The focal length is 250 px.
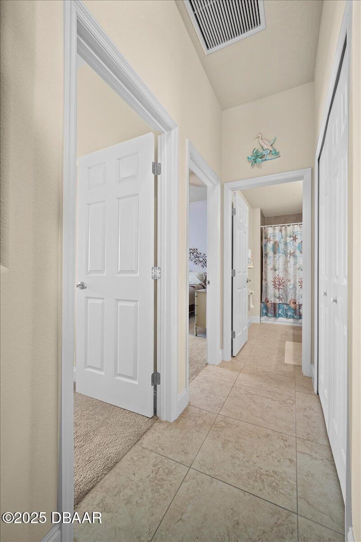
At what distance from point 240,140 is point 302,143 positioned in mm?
645

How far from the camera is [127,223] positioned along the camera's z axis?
5.95ft

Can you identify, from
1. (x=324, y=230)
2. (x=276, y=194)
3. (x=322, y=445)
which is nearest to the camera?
(x=322, y=445)

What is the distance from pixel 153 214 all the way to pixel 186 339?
3.15 feet

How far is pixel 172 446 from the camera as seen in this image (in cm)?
144

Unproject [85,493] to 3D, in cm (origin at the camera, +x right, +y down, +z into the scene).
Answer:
(-43, 101, 114)

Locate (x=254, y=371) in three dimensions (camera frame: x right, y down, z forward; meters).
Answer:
(0.75, 1.01, 2.54)

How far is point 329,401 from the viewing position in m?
1.52

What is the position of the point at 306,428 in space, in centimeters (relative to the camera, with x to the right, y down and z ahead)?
(81, 101, 162)

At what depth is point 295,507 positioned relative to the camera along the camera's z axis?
1080 millimetres

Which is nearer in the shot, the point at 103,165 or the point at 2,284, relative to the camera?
the point at 2,284

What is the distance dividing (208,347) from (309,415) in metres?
1.15

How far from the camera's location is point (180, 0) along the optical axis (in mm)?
1721

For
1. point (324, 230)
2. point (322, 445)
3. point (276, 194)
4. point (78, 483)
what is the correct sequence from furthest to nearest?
point (276, 194), point (324, 230), point (322, 445), point (78, 483)

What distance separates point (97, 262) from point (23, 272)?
47.8 inches

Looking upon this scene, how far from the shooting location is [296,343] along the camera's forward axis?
3.59 metres

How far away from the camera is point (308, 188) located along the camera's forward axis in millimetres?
2395

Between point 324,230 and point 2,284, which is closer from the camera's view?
point 2,284

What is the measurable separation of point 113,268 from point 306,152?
2.13 meters

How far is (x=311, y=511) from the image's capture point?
3.49ft

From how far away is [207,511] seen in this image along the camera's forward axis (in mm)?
1062

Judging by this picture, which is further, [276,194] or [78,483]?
[276,194]

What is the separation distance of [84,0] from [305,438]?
2422mm
